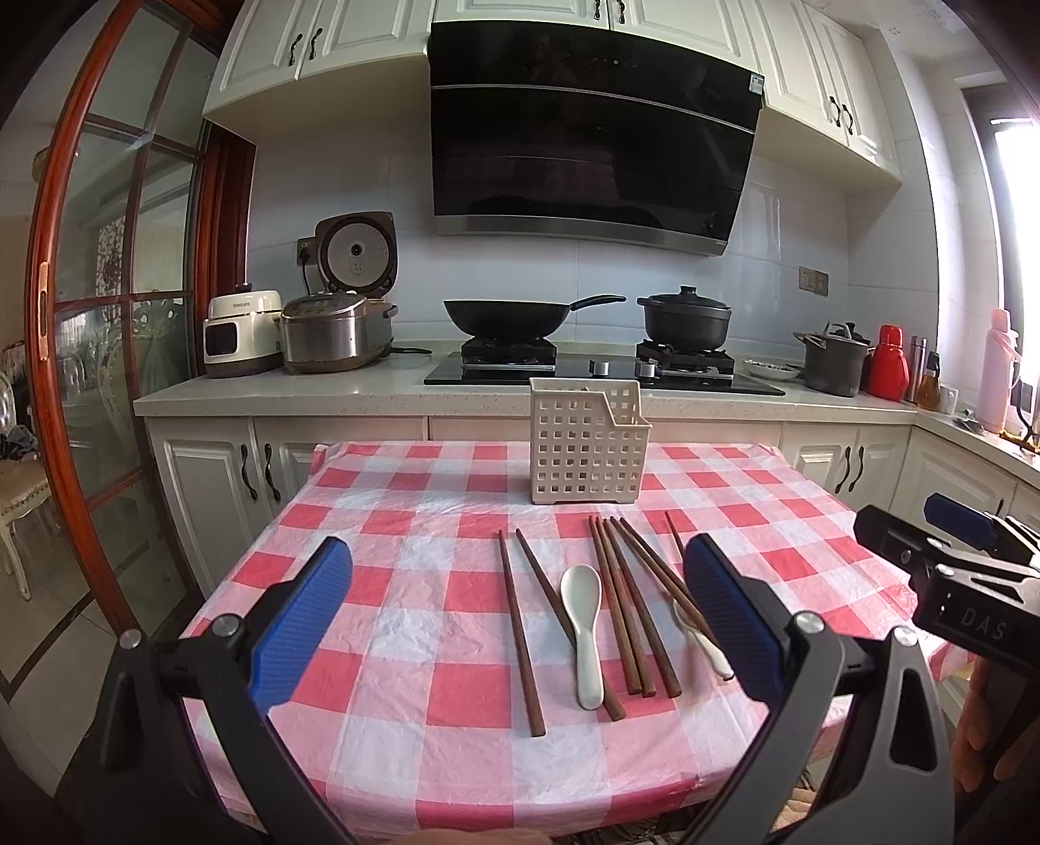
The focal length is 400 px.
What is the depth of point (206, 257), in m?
0.97
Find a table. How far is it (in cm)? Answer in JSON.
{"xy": [403, 708], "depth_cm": 21.6}
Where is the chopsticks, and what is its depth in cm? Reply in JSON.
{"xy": [627, 611], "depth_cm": 30.8}
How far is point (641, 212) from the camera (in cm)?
101.2
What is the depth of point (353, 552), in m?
0.39
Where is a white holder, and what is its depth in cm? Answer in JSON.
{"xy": [588, 442], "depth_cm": 47.8}
